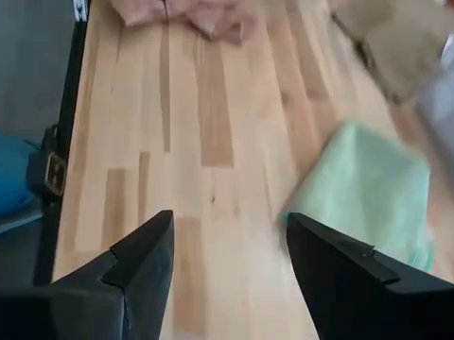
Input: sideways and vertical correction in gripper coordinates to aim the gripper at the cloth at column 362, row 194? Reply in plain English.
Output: It's 193 mm to the right and 109 mm down.
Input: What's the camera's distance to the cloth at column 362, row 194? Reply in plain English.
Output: The cloth at column 362, row 194 sits about 392 mm away.
